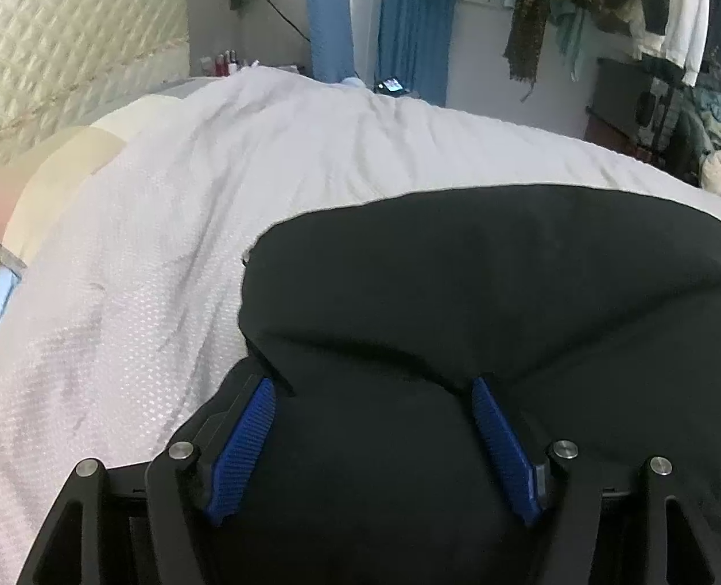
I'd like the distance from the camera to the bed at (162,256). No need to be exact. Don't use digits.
Twenty-nine centimetres.

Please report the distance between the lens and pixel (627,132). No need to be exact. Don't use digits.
One hundred thirty-six centimetres.

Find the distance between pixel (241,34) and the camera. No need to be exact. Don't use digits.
One hundred eight centimetres.

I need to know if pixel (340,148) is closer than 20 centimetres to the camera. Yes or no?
No.

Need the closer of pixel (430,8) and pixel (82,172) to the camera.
Pixel (82,172).

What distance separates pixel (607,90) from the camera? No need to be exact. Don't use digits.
One hundred forty-eight centimetres.

